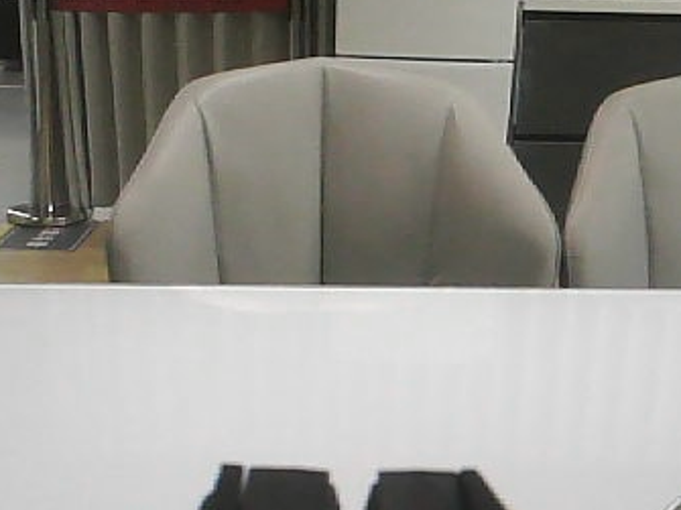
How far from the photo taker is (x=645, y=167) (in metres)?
1.16

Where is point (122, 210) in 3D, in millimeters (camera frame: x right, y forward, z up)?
(-224, 1036, 46)

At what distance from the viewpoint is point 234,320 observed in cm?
79.1

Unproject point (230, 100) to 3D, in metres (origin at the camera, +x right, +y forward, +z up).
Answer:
(-0.124, 1.137, 0.174)

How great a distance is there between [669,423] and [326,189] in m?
0.62

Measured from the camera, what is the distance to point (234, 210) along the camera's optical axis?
1.13 meters

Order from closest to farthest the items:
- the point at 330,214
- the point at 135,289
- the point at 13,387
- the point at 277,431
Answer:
1. the point at 277,431
2. the point at 13,387
3. the point at 135,289
4. the point at 330,214

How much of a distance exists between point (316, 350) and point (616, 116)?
0.60m

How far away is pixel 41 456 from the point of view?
0.57 meters

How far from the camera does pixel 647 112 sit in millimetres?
1179

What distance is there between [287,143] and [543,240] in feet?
1.03

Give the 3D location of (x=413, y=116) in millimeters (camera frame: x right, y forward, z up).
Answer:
(84, 1153, 158)

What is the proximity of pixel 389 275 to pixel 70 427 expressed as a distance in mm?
602

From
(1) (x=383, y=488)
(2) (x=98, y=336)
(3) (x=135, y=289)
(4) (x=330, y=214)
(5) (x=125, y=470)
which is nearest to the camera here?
(1) (x=383, y=488)

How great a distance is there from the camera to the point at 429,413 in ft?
2.08

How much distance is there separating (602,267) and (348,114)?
338 mm

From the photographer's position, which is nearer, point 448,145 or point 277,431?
point 277,431

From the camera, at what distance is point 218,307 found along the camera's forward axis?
81.5 centimetres

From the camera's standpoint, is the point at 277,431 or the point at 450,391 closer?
the point at 277,431

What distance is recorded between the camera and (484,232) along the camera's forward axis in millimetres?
1099

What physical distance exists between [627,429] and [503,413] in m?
0.08

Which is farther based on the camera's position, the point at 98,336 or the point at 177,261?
the point at 177,261

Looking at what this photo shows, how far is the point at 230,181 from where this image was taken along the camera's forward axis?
112.5cm
